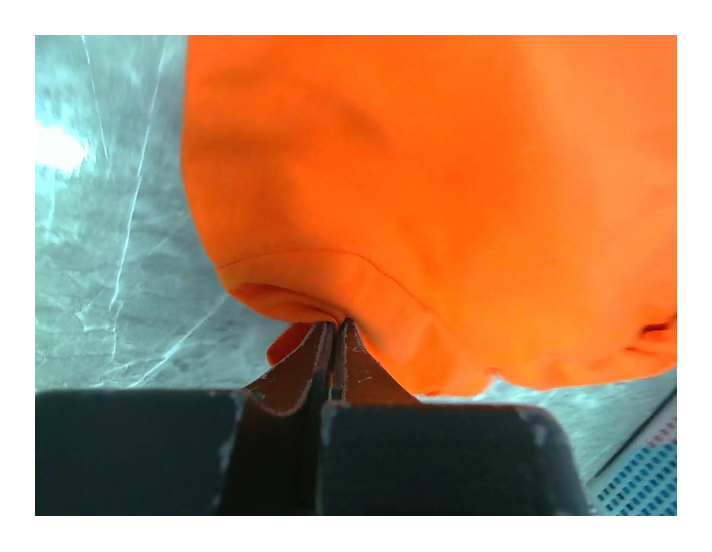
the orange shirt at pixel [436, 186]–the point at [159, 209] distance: 0.113 metres
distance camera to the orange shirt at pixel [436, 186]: 0.173 metres
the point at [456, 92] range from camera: 0.156 metres
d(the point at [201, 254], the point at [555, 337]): 0.211 metres
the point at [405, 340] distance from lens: 0.194 metres
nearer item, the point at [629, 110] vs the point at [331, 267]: the point at [331, 267]
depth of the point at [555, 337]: 0.243 metres
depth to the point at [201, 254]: 0.153 metres
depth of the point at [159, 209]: 0.139 metres
